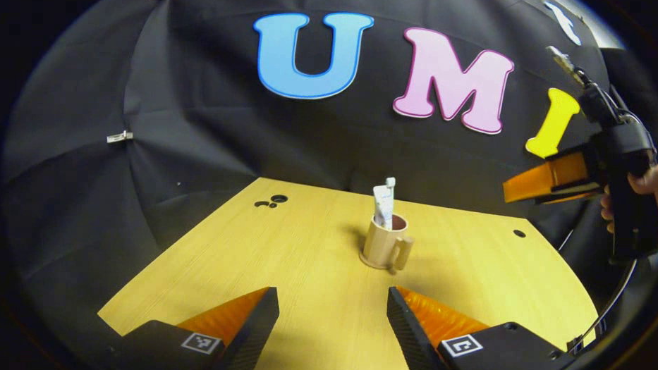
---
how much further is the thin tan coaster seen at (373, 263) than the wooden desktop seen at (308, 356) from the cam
20.2 cm

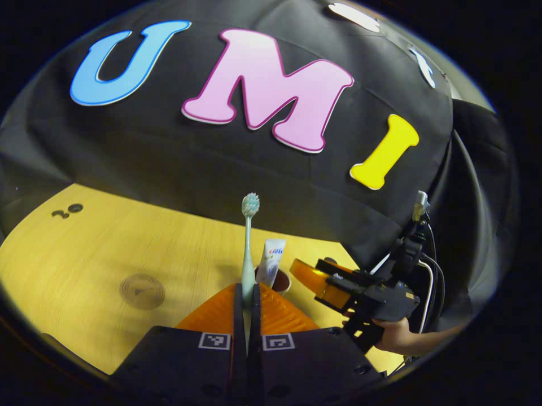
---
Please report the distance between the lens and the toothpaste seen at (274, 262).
31.1 cm

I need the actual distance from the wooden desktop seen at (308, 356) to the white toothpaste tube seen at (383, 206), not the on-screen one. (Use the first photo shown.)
30.7 cm

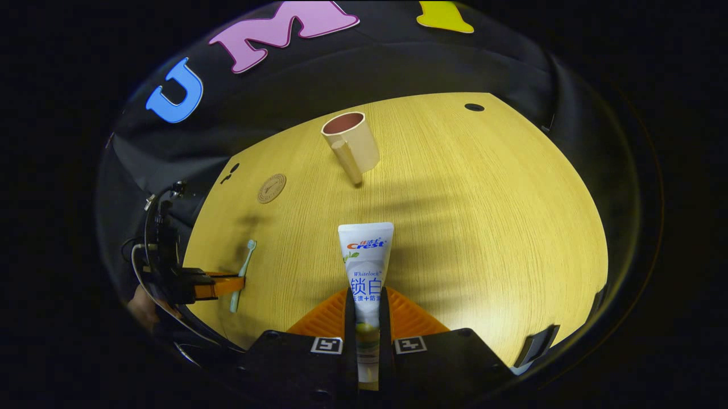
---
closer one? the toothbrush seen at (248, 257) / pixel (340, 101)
the toothbrush seen at (248, 257)

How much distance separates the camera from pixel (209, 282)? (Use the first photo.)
33.3 cm

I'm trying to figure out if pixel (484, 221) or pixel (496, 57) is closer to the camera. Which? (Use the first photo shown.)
pixel (496, 57)

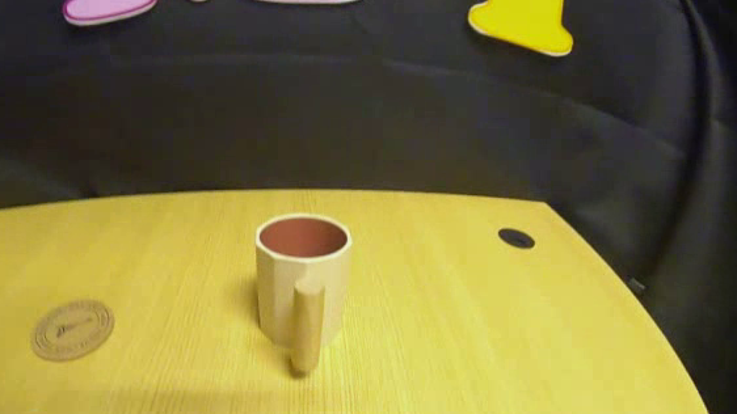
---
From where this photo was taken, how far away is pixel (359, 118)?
59.1 cm

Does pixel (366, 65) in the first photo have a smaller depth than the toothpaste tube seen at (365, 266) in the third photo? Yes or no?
no

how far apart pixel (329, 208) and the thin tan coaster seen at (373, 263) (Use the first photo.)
26.0 cm

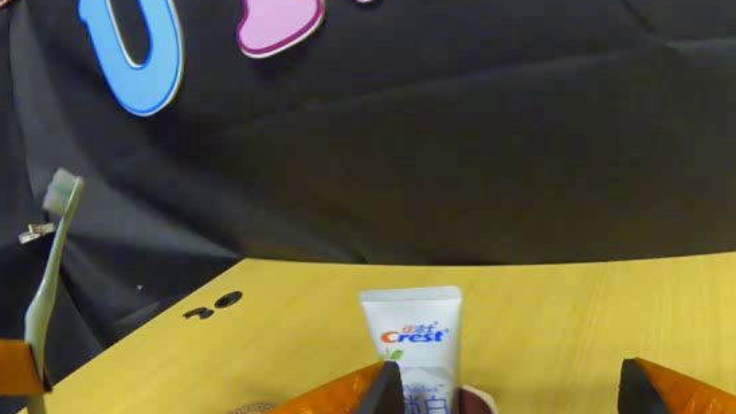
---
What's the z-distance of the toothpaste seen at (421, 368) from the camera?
17.5 cm

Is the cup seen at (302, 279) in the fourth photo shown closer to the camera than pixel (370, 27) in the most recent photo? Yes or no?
yes

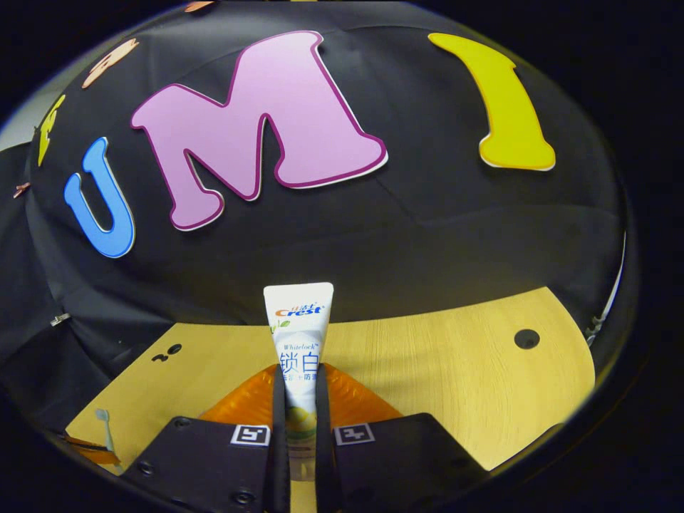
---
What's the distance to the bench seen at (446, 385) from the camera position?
26.3 cm

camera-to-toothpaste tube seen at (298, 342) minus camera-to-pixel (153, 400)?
-15.5 cm

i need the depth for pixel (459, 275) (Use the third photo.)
18.8 cm

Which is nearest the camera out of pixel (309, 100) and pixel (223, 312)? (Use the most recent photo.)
pixel (309, 100)

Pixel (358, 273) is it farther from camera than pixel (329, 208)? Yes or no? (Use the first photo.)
no

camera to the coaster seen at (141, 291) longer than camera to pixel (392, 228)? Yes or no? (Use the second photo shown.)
no

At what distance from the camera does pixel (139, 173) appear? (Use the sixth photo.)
26.1 cm

